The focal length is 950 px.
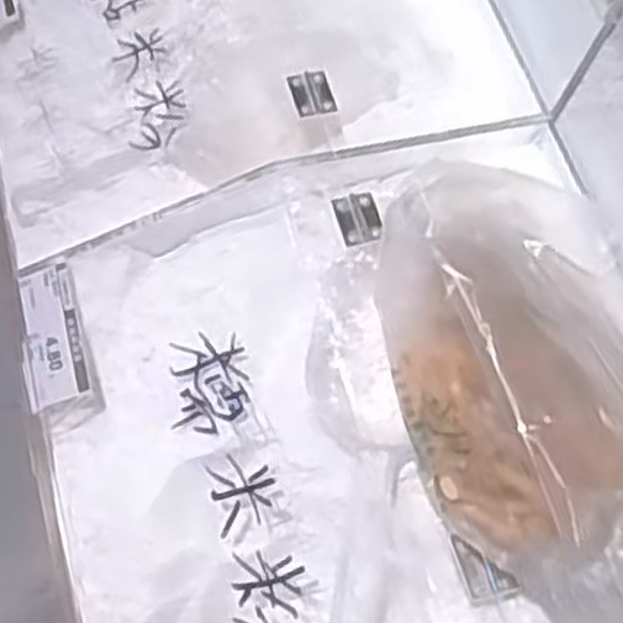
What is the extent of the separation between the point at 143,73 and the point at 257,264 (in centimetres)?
17.7

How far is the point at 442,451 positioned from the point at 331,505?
0.103 m

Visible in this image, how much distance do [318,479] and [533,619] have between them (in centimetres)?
15.0

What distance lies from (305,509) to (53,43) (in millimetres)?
415

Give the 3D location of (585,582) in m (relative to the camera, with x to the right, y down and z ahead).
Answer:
(0.130, 0.131, 0.479)

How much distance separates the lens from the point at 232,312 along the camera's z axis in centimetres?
65.7

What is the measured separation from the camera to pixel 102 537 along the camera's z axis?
23.43 inches

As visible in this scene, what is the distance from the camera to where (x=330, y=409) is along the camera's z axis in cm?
59.3

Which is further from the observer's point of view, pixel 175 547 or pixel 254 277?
pixel 254 277

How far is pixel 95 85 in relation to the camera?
71.7cm

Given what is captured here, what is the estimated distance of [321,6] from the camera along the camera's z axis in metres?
0.765

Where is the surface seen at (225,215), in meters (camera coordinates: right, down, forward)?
(-0.063, -0.069, 0.678)

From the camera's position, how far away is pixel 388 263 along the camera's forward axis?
1.900ft

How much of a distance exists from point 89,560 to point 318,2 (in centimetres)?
46.4

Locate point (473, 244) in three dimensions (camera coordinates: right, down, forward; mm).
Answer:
(88, -38, 552)

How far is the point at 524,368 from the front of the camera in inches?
21.56

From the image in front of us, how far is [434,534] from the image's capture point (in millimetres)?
628

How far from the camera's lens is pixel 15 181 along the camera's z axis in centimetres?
70.2

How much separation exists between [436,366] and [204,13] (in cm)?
33.9

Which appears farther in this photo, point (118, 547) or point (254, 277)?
point (254, 277)
